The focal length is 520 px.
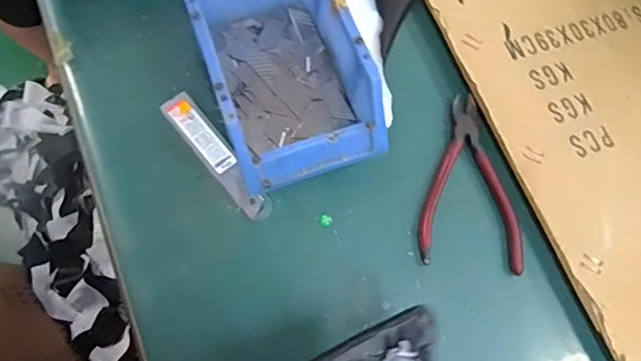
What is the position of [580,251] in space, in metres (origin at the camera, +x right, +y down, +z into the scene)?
(0.205, 0.056, 0.409)

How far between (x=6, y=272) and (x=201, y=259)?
65.9 cm

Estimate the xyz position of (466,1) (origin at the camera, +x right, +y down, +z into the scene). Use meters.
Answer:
(0.136, -0.167, 0.483)

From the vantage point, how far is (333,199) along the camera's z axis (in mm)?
428

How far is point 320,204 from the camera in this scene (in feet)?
1.397

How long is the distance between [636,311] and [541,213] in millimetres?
99

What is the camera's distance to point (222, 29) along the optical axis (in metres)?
0.471

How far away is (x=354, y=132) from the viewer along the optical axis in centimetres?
40.5

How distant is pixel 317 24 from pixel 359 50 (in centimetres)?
9.5

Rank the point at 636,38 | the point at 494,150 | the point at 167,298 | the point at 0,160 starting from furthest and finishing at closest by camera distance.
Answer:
the point at 0,160
the point at 636,38
the point at 494,150
the point at 167,298

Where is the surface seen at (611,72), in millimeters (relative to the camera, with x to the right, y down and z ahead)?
(264, -98, 472)

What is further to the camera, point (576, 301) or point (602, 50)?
point (602, 50)

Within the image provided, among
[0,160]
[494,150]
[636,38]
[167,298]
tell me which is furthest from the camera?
[0,160]

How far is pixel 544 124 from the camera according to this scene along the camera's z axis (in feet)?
1.456

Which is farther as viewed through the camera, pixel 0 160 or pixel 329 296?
pixel 0 160

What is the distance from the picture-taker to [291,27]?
0.479m

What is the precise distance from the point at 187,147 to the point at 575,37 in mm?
365

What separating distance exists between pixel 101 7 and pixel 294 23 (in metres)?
0.180

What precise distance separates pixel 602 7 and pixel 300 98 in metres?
0.306

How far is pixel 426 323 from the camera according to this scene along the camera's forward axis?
291 mm

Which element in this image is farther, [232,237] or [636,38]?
[636,38]

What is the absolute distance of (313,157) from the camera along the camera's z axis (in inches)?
15.83

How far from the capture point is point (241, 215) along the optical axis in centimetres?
42.0
